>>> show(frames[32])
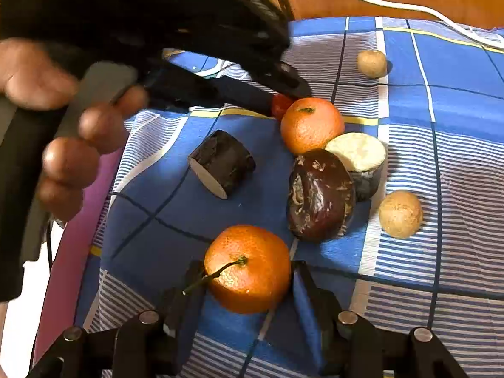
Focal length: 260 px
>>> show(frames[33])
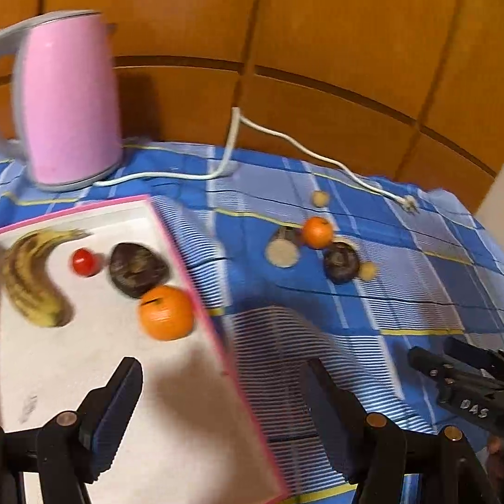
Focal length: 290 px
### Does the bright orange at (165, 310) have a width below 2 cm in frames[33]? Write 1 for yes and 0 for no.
0

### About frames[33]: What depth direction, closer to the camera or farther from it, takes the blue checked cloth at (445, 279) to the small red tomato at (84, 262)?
Closer

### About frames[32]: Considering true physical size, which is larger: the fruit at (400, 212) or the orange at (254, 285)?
The orange

